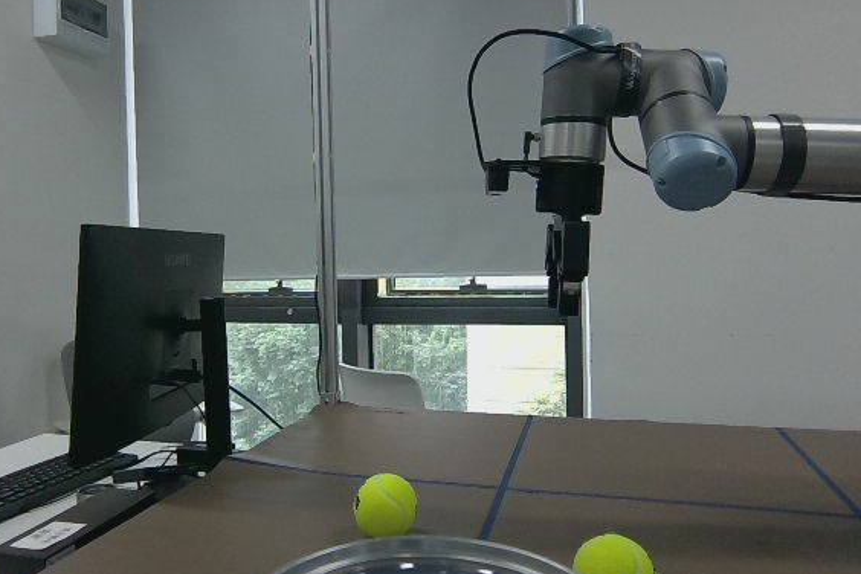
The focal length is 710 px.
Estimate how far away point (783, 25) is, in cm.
214.8
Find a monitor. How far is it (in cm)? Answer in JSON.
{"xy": [150, 338], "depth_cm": 107.6}
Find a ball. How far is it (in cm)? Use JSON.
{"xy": [383, 507], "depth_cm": 72.7}
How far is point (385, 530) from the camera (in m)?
0.725
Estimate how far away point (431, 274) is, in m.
2.520
